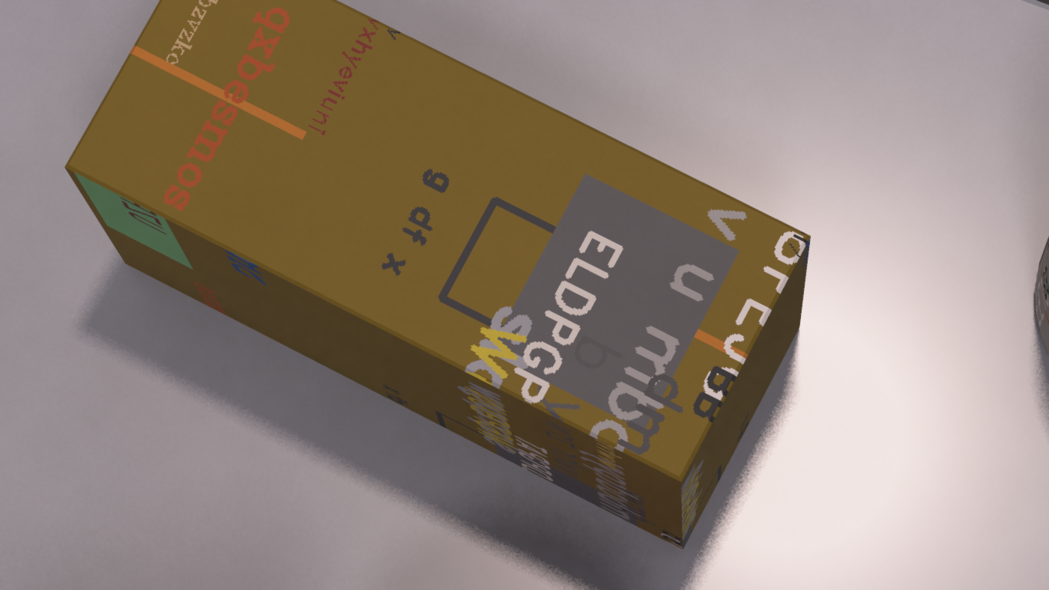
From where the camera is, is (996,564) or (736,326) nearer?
(736,326)

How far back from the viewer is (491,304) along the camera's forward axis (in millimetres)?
835

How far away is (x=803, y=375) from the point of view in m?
0.93

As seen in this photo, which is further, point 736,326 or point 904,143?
point 904,143

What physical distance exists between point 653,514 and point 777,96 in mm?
120

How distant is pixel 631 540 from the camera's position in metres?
0.92

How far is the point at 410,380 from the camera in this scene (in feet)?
2.90

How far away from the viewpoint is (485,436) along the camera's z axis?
2.972ft

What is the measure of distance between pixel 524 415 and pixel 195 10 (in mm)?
119

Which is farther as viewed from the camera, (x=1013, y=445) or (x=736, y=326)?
(x=1013, y=445)

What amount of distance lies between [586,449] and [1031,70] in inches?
6.76

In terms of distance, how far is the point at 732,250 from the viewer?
2.741 ft

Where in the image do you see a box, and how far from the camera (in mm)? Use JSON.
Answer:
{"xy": [448, 245], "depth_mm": 839}

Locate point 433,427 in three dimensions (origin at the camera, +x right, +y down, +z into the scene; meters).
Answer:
(-0.022, 0.033, 0.926)

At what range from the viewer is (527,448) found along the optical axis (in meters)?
0.89

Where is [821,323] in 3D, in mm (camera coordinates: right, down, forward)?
(74, 7, 927)

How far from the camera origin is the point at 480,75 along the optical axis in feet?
2.78

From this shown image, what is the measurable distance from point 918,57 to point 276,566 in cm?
20.5
